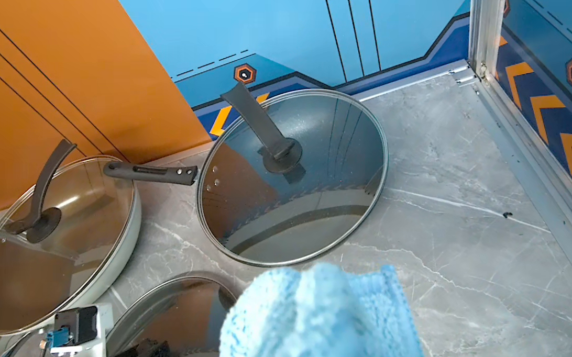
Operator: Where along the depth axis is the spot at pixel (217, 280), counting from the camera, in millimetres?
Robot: 582
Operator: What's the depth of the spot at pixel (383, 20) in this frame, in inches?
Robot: 24.6
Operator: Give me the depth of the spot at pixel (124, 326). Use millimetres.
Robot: 579
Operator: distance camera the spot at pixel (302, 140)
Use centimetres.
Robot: 64.4
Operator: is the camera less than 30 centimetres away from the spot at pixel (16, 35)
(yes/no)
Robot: No
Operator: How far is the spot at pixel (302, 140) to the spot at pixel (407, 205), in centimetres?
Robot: 21.7
